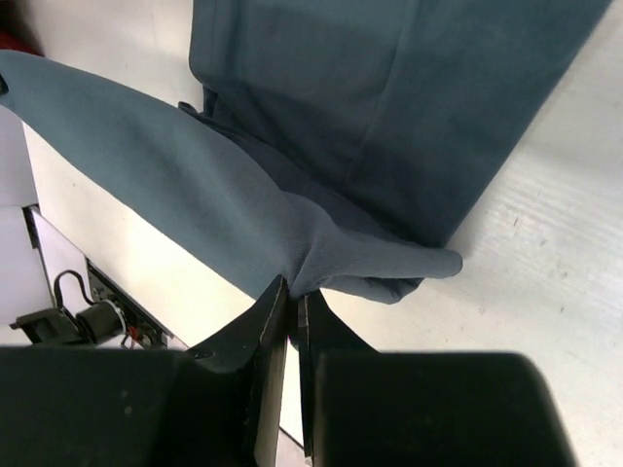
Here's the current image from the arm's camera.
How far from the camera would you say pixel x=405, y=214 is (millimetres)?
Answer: approximately 258 mm
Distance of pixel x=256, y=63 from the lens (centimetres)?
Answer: approximately 29.6 cm
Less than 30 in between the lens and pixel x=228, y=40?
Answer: yes
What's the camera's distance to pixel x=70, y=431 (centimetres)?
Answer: approximately 2.9 cm
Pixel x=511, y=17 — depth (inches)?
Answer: approximately 7.5 in
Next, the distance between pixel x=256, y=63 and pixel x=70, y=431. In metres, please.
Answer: approximately 0.308 m
